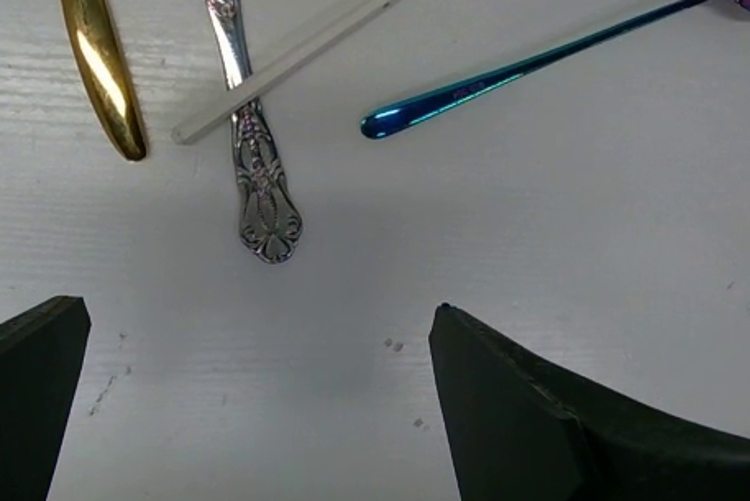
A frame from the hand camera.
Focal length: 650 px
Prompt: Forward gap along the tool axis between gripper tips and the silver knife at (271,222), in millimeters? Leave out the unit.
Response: 95

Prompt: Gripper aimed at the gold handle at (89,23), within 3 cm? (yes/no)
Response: no

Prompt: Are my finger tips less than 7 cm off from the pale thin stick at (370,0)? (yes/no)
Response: no

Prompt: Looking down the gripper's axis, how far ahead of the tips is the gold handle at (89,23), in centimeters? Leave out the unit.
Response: 13.5

